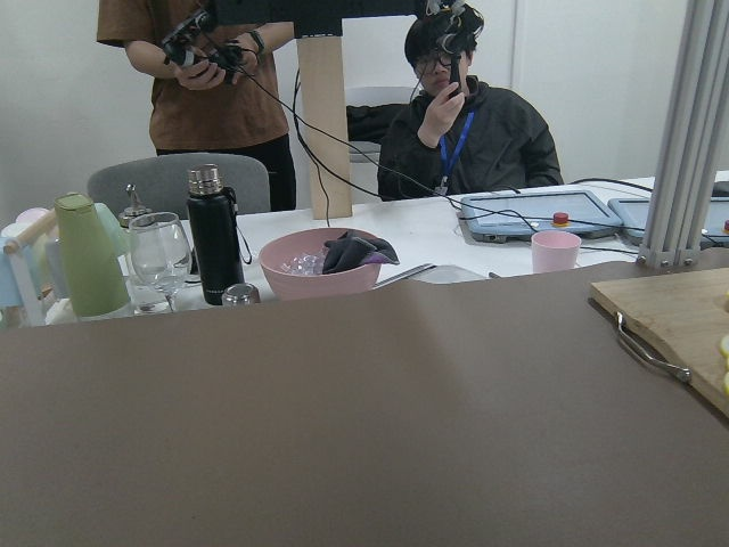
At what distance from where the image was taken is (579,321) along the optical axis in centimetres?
58.3

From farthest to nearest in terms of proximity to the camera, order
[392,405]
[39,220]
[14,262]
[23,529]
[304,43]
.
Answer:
[304,43] > [39,220] > [14,262] > [392,405] > [23,529]

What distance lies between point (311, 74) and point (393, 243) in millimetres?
398

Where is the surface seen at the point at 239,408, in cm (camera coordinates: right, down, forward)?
(-11.4, 12.0, 48.2)

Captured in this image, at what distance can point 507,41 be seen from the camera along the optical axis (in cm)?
245.1

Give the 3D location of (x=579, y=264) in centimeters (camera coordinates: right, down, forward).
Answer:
(37.9, -2.1, 93.9)

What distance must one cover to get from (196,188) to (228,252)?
0.360 feet

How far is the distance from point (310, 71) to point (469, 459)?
3.057 ft

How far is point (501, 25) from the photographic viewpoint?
241.9 cm

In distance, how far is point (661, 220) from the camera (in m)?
0.657

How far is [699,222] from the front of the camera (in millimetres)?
659

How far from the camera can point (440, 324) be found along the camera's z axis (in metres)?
0.593

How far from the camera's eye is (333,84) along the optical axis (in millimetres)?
1132

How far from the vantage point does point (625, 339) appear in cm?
53.7

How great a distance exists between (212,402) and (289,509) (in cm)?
15.1

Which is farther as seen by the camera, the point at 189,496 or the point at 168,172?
the point at 168,172

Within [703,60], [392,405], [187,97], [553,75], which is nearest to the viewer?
[392,405]

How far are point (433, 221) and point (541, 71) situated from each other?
5.645ft

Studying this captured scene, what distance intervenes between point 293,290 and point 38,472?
15.39 inches

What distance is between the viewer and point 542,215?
1.105 meters

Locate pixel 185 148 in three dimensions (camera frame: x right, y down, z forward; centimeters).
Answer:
(-50.5, -35.9, 148.6)

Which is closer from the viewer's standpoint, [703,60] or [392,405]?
[392,405]

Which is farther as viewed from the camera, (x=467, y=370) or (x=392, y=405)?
(x=467, y=370)
